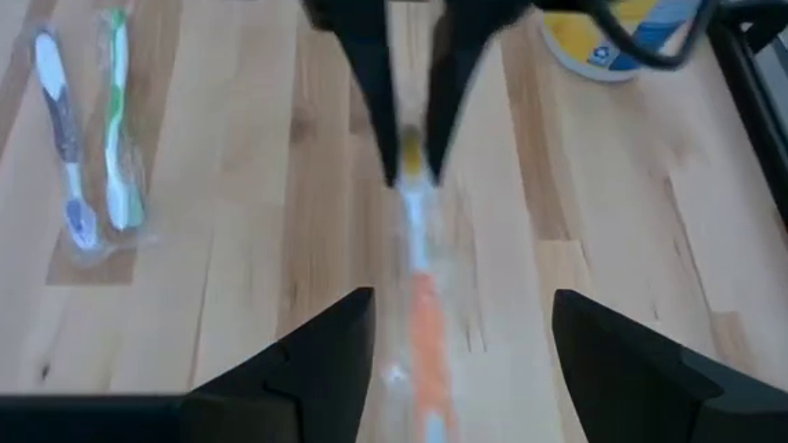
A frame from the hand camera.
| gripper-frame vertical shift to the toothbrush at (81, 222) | Down by 0.036 m. |
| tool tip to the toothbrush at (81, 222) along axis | 0.161 m. |
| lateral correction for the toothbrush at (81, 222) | Left. |
